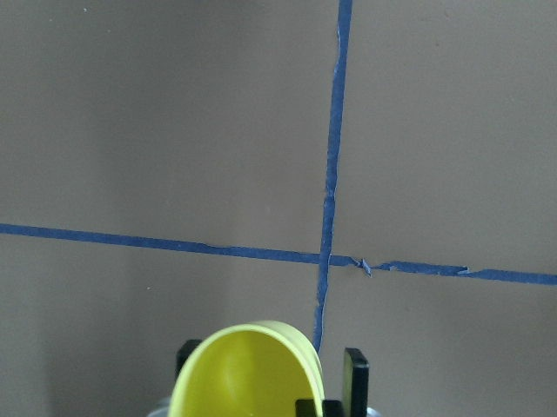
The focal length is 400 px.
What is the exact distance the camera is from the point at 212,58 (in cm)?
33.5

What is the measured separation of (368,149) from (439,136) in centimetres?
5.8

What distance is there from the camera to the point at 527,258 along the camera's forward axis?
34.6cm

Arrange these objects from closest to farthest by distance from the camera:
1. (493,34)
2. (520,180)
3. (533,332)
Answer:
(493,34) → (520,180) → (533,332)

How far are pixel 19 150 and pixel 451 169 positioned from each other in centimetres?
38.5

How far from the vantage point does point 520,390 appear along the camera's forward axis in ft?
1.229

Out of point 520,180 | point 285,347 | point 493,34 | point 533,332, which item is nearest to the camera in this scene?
point 285,347

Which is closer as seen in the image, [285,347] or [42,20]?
[285,347]

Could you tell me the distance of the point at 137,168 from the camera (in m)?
0.362

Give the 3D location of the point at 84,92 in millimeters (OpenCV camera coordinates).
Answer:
(-170, -101, 352)

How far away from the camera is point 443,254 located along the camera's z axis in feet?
1.158

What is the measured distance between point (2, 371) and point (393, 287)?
0.418 metres

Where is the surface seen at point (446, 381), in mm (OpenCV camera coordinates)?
(158, 166, 380)

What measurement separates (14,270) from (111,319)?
0.108 m

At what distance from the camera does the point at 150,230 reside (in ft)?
1.229

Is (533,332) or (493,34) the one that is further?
(533,332)

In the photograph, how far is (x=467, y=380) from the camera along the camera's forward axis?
1.238ft

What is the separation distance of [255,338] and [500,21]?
296 millimetres

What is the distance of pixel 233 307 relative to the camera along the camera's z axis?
0.384 m

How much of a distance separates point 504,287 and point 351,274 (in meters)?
0.134

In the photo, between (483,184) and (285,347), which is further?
(483,184)

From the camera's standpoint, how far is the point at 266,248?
0.368 m

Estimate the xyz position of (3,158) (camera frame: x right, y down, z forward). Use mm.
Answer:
(-256, -45, 373)
